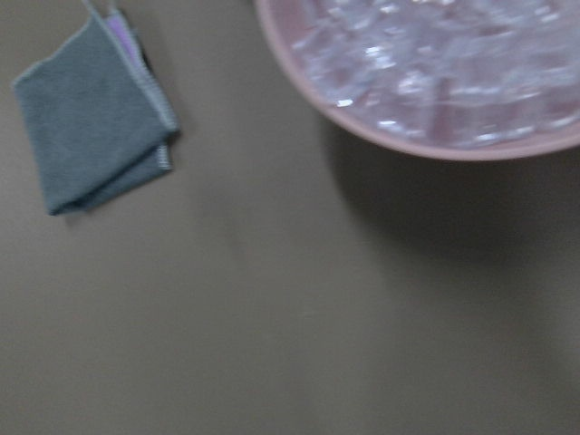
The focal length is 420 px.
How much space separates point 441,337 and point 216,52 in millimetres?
246

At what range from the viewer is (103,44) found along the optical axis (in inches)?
13.21

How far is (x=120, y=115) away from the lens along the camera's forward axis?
33.1 centimetres

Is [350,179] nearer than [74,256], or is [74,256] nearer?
[350,179]

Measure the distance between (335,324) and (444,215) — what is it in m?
0.10

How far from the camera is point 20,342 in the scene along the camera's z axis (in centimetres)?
37.6

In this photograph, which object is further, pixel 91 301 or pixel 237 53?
pixel 91 301

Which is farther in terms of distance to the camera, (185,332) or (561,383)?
(185,332)

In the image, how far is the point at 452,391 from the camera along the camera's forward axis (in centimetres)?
25.2

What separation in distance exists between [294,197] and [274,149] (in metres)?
0.04

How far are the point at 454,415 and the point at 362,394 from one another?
5.6cm

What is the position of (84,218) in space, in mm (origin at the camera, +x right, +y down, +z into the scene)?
(-171, 2, 347)

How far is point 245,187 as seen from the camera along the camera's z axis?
0.30m

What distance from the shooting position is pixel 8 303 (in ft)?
1.25

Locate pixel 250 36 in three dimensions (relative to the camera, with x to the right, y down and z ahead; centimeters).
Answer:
(-2.8, -12.6, 29.3)

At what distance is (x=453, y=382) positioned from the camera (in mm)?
252

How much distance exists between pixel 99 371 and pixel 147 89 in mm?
231

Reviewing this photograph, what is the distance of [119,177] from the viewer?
0.34 meters

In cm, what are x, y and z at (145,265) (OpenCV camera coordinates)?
(-11.4, 3.9, 32.9)

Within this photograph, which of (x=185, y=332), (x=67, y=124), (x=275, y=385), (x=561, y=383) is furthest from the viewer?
(x=67, y=124)

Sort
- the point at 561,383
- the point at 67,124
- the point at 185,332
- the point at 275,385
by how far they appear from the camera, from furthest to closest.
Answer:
the point at 67,124
the point at 185,332
the point at 275,385
the point at 561,383

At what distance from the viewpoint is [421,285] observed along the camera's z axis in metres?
0.26

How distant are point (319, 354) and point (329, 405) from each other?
0.03 m
